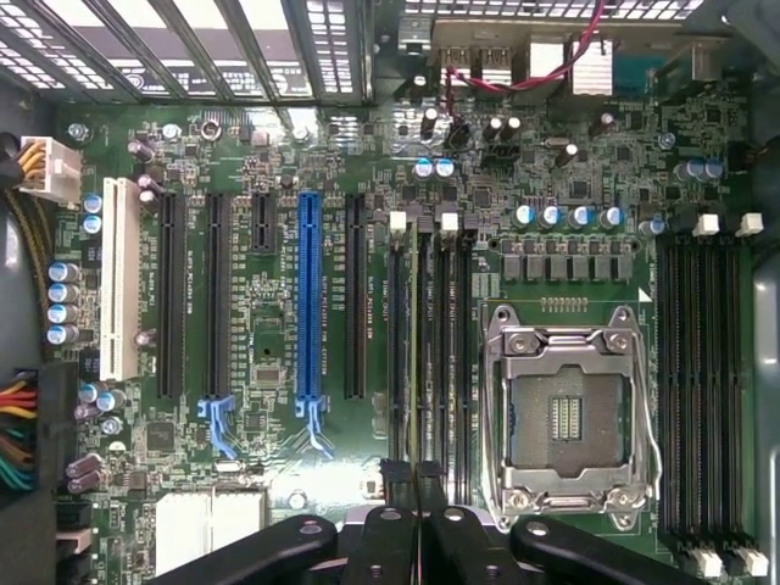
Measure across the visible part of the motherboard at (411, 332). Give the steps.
Physical size ≈ 31.9 cm
Endpoints: (49, 335), (748, 331)
Size in the image = sqrt((748 - 49)^2 + (335 - 331)^2) = 699 px
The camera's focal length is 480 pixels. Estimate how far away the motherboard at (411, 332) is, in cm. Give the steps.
Distance from the camera = focal length * physical size / size in the image = 480 * 31.9 / 699 = 21.9 cm
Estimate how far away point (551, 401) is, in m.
0.219
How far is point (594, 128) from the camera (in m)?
0.221
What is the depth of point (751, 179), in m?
0.229
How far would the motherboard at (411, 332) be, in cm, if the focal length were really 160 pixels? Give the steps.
Distance from the camera = focal length * physical size / size in the image = 160 * 31.9 / 699 = 7.3 cm
